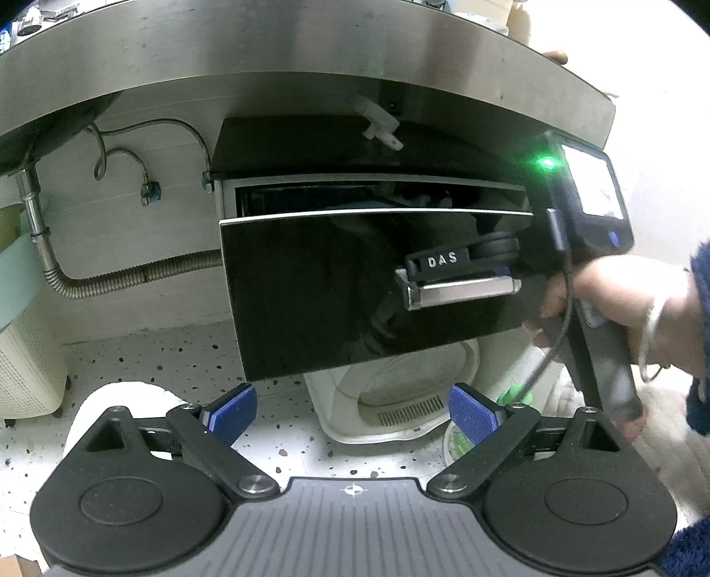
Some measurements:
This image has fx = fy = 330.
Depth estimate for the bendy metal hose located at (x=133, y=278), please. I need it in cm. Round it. 53 cm or so.
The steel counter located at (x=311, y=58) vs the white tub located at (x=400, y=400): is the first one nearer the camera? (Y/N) Y
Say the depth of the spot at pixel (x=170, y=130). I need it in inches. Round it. About 23 in from the camera.
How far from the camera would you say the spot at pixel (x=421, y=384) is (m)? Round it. 0.61 m.
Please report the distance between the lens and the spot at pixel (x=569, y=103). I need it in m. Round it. The spot at pixel (x=569, y=103) sits about 0.26 m away.
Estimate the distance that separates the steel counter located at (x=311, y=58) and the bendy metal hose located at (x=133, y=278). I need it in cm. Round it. Close to 54 cm.
